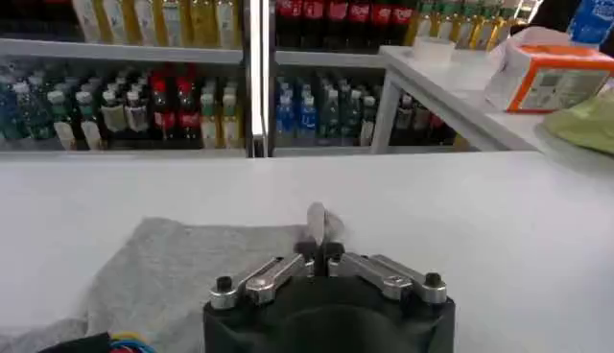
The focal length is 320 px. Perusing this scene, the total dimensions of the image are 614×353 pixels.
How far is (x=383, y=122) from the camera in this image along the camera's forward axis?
98.1 cm

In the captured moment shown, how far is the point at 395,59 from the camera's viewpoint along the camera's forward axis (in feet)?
2.639

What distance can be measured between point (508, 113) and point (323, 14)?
0.659 m

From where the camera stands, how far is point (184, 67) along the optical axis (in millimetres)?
989

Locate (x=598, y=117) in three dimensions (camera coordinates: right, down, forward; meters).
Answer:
(0.378, -0.085, 0.413)

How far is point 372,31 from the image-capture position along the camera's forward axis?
0.984 m

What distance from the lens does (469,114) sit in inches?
21.32

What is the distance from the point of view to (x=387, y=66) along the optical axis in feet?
2.898

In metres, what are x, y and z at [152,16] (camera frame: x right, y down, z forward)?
(-0.430, -0.448, 0.851)

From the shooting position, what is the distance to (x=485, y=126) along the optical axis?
0.499 metres

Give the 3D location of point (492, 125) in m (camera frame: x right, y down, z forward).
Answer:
(0.279, -0.088, 0.484)

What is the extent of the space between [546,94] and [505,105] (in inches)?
2.37

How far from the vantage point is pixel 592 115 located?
1.370 ft

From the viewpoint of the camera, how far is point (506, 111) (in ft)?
1.654
